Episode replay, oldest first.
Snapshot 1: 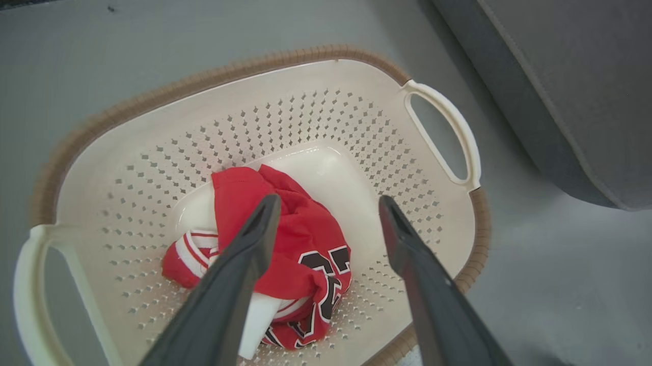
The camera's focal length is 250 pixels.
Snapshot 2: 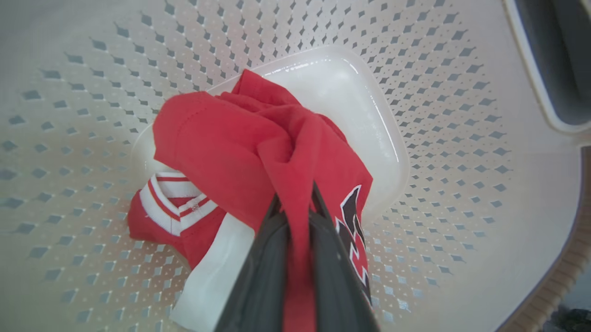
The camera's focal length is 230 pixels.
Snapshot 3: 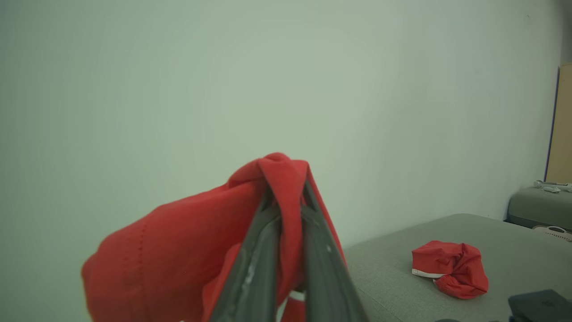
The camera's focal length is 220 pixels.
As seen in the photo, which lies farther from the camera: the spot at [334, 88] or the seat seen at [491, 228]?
The seat seen at [491, 228]

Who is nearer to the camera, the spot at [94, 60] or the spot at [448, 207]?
The spot at [94, 60]

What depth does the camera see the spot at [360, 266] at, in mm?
664 millimeters

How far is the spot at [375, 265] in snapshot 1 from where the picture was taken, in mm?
282 millimeters

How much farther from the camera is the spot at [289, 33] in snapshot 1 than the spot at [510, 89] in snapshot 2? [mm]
263 millimeters

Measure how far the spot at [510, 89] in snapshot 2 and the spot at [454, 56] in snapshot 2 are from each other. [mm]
42 millimeters

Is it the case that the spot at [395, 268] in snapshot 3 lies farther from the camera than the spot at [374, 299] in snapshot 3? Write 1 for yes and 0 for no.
1

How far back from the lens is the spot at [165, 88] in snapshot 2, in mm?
181 millimeters

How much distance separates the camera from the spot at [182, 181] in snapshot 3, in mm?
526 millimeters

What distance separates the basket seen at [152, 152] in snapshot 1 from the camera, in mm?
211 millimeters

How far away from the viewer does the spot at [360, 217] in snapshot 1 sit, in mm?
336 millimeters

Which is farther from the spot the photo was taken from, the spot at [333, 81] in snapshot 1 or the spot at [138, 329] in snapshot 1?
The spot at [333, 81] in snapshot 1

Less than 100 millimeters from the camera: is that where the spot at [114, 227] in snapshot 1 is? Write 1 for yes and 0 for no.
0

